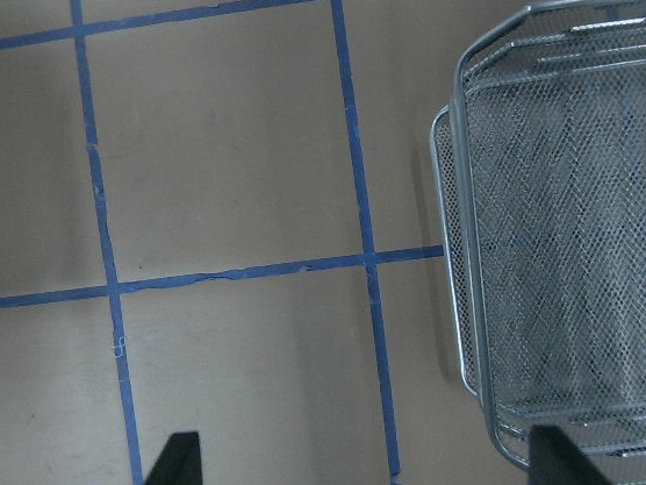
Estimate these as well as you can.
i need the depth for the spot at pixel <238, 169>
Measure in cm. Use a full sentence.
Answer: The estimated depth of the spot at pixel <238, 169> from the camera is 48.6 cm.
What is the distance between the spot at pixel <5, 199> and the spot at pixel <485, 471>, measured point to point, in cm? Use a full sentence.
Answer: Between the spot at pixel <5, 199> and the spot at pixel <485, 471>, the distance is 50.3 cm.
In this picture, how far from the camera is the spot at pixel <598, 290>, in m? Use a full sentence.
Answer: The depth of the spot at pixel <598, 290> is 0.451 m.
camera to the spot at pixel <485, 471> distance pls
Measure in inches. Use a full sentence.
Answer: From the viewpoint of this photo, the spot at pixel <485, 471> is 18.9 in away.
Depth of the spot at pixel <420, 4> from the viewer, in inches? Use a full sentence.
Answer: The spot at pixel <420, 4> sits 18.7 in from the camera.
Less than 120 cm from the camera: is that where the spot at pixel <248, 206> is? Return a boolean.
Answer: True
